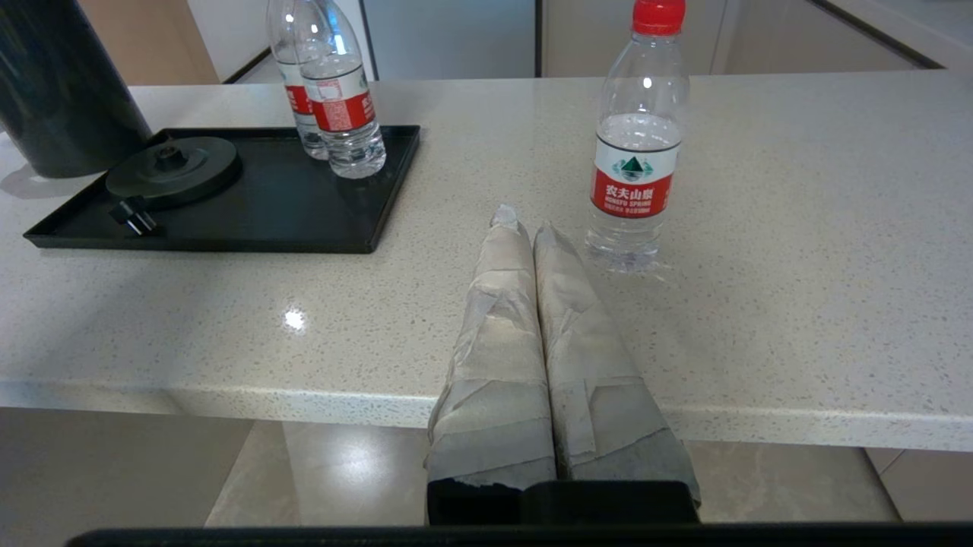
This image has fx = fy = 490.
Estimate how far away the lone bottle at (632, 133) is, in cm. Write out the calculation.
Actual size ≈ 5.9 cm
Opposite edges: (596, 128), (681, 140)
Apparent size = √((681 - 596)² + (140 - 128)²) = 86 px
Distance = focal length × actual size / apparent size = 490 × 5.9 / 86 = 33.6 cm
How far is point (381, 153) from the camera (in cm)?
54.8
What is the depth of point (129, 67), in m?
2.235
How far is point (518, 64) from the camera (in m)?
1.748
